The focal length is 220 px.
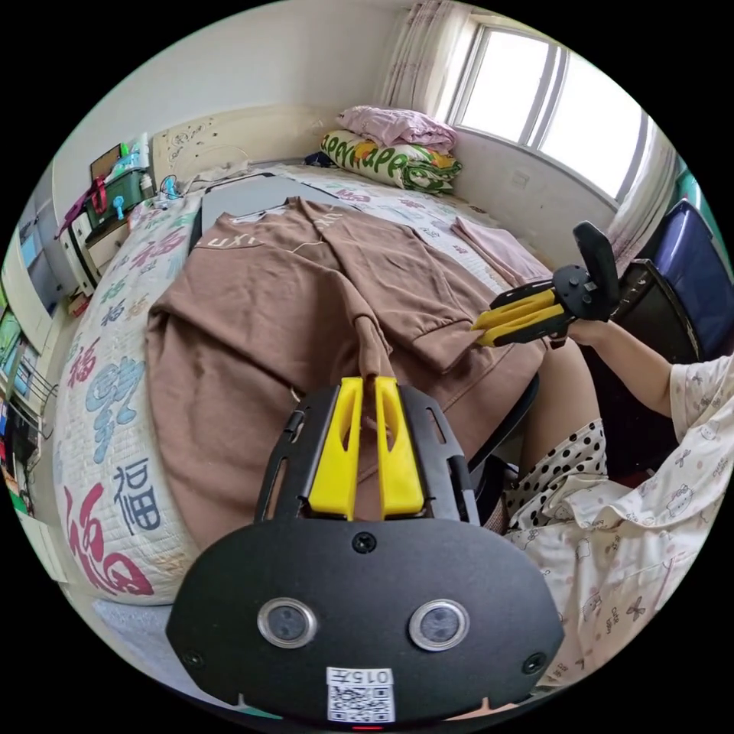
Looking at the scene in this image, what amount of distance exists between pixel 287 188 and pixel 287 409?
1.315 meters

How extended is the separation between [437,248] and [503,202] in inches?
59.99

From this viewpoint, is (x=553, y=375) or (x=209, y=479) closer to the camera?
(x=209, y=479)

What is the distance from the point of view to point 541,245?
122.3cm

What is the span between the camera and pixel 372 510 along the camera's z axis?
9.45 inches

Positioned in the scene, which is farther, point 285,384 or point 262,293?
point 262,293

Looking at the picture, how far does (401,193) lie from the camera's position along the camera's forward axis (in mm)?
1243

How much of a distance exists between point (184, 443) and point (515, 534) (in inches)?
25.90

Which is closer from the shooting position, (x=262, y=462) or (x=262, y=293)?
(x=262, y=462)

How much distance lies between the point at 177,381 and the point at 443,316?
0.542m

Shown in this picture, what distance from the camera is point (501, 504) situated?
0.482m

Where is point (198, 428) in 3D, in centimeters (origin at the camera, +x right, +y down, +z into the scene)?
(-25.3, 8.1, 25.3)

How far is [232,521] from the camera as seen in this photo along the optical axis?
201mm

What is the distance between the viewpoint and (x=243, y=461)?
245 millimetres

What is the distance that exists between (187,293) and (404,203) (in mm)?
1224

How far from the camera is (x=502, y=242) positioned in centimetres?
82.4

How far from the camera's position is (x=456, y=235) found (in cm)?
83.4

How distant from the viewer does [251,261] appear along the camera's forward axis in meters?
0.462

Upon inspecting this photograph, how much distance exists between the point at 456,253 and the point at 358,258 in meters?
0.446

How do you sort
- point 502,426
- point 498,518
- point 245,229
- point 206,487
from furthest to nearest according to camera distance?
point 245,229 > point 498,518 > point 502,426 > point 206,487

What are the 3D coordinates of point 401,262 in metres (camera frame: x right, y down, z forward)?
(0.090, -0.302, 0.535)

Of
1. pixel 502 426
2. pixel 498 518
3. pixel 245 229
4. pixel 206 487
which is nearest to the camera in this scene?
pixel 206 487

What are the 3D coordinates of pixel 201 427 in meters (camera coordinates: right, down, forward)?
(-0.248, 0.079, 0.255)
